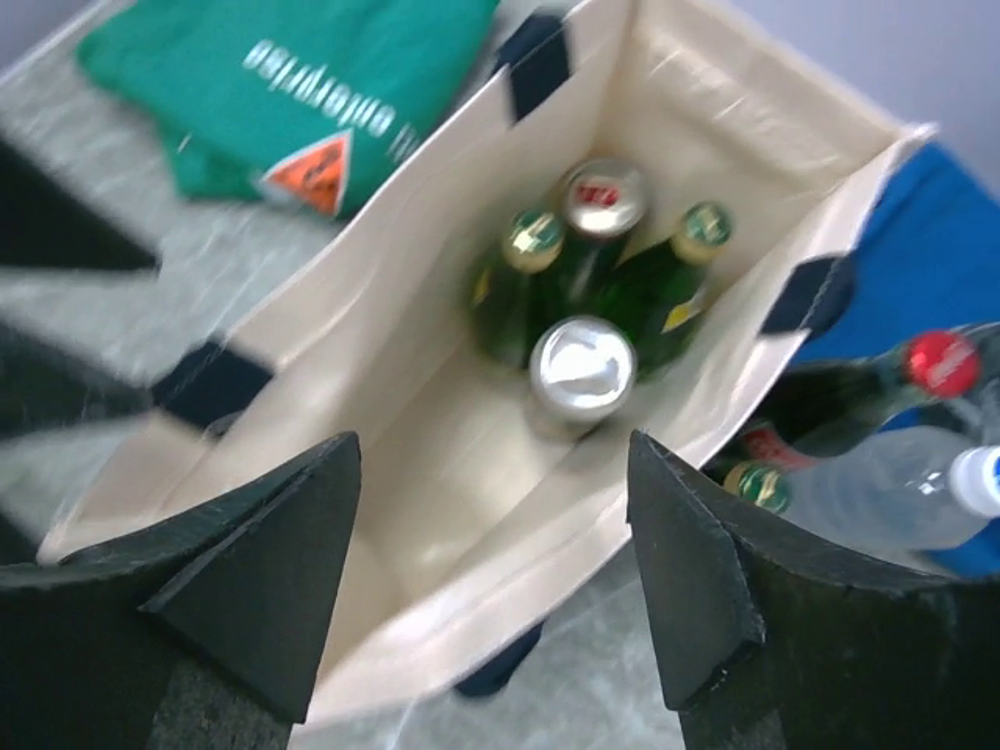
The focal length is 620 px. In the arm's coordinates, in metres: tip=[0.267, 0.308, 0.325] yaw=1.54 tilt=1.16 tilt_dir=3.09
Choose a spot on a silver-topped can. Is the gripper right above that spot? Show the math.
Silver-topped can: pixel (582, 367)
Where the gripper would land: (490, 515)
Error right in the image ≈ 0.048 m
Error up in the image ≈ 0.070 m
Image right, in the arm's axes = (cos(yaw), sin(yaw)) = (cos(1.54), sin(1.54)) = (0.031, 1.000)
Image up, in the arm's axes = (-sin(yaw), cos(yaw)) = (-1.000, 0.031)
Move = error right × image right + error up × image up = 0.048 × (0.031, 1.000) + 0.070 × (-1.000, 0.031) = (-0.069, 0.050) m
Target = tip + move = (0.267, 0.308) + (-0.069, 0.050) = (0.198, 0.358) m
Length of the move = √((-0.069)² + 0.050²) = 0.085 m
Lined up (within 0.02 m)? 0.085 ≥ 0.02, so no
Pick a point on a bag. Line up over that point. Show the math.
Bag: pixel (488, 519)
Where the gripper would land: (490, 515)
Error right in the image ≈ -0.002 m
Error up in the image ≈ -0.003 m
Image right, in the arm's axes = (cos(yaw), sin(yaw)) = (cos(1.54), sin(1.54)) = (0.031, 1.000)
Image up, in the arm's axes = (-sin(yaw), cos(yaw)) = (-1.000, 0.031)
Move = error right × image right + error up × image up = -0.002 × (0.031, 1.000) + (-0.003) × (-1.000, 0.031) = (0.003, -0.002) m
Target = tip + move = (0.267, 0.308) + (0.003, -0.002) = (0.270, 0.306) m
Length of the move = √(0.003² + (-0.002)²) = 0.004 m
Already lined up (within 0.02 m)? 0.004 < 0.02, so yes
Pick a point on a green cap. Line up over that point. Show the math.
Green cap: pixel (758, 483)
Where the gripper would land: (490, 515)
Error right in the image ≈ 0.125 m
Error up in the image ≈ 0.006 m
Image right, in the arm's axes = (cos(yaw), sin(yaw)) = (cos(1.54), sin(1.54)) = (0.031, 1.000)
Image up, in the arm's axes = (-sin(yaw), cos(yaw)) = (-1.000, 0.031)
Move = error right × image right + error up × image up = 0.125 × (0.031, 1.000) + 0.006 × (-1.000, 0.031) = (-0.002, 0.125) m
Target = tip + move = (0.267, 0.308) + (-0.002, 0.125) = (0.265, 0.433) m
Length of the move = √((-0.002)² + 0.125²) = 0.125 m
Already lined up (within 0.02 m)? 0.125 ≥ 0.02, so no
